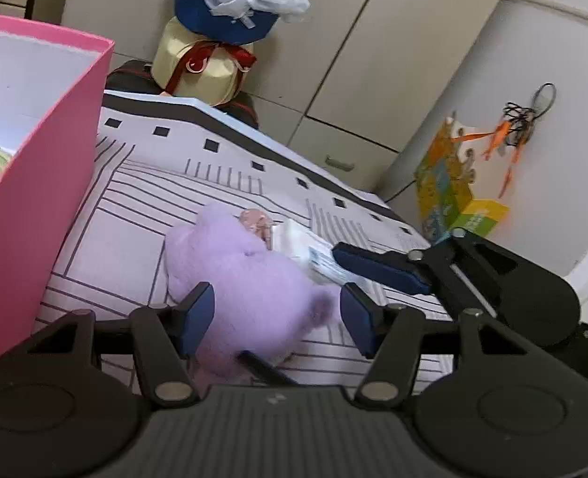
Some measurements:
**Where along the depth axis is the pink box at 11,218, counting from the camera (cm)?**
About 9.6 centimeters.

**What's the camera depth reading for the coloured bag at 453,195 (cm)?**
About 64.7 centimeters.

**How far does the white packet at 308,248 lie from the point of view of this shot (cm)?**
About 24.6 centimeters.

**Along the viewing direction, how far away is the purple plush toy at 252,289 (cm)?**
About 17.7 centimeters.

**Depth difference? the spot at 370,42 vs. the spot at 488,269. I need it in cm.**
About 63.0 centimeters.

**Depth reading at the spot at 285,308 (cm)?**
About 17.6 centimeters.

